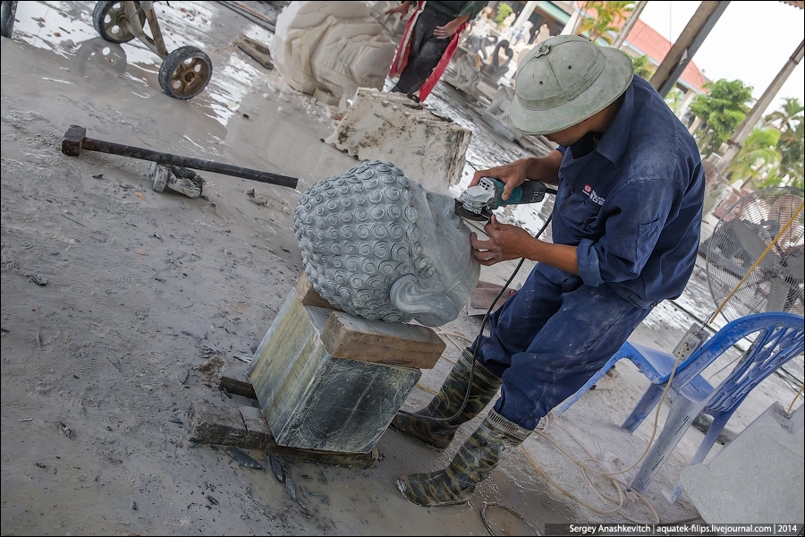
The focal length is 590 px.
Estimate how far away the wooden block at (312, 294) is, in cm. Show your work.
Endpoints: (302, 272), (340, 311)
Actual span ≈ 21.0 cm
Span in the image = √((340 - 302)² + (311 - 272)²) = 54 px
Depth = focal length · actual span / span in the image = 590 · 21.0 / 54 = 229.4 cm
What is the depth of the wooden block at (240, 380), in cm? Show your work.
Endpoints: (219, 385), (253, 385)
Actual span ≈ 14.4 cm
Span in the image = 253 - 219 = 34 px
Depth = focal length · actual span / span in the image = 590 · 14.4 / 34 = 249.9 cm
